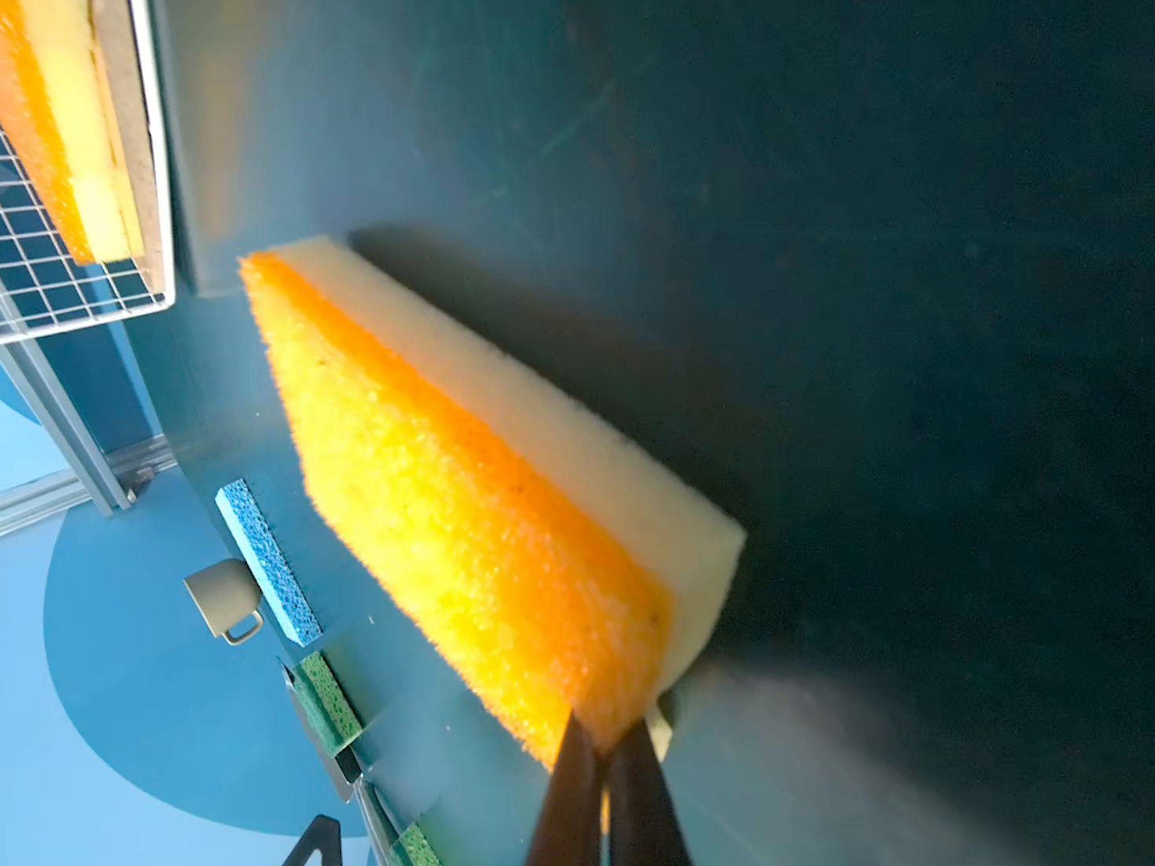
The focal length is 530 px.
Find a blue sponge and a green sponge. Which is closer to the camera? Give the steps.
Blue sponge: pixel (237, 506), depth: about 36.7 cm
Green sponge: pixel (320, 694), depth: about 41.6 cm
Depths: 36.7 < 41.6
Closer to the camera: blue sponge
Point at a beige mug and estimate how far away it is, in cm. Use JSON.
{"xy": [221, 587], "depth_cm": 55.1}
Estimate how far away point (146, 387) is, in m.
0.63
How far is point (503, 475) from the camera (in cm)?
7.7
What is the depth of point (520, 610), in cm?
8.7
